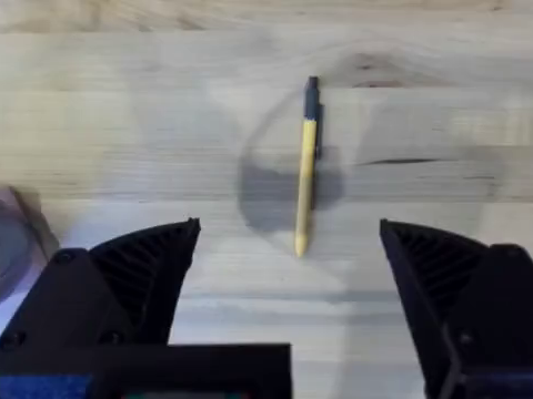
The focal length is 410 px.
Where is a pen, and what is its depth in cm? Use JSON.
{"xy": [311, 109], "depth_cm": 31.5}
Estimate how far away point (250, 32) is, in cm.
31.7
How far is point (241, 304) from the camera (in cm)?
35.8
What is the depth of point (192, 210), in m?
0.34
